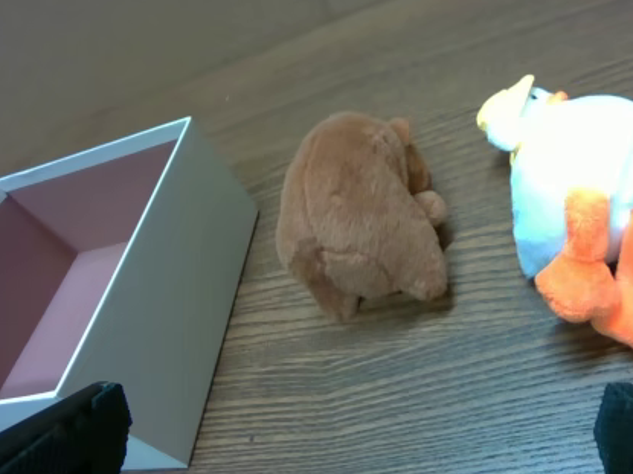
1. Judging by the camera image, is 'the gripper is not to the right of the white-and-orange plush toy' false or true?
true
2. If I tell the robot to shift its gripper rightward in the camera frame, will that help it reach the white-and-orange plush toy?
yes
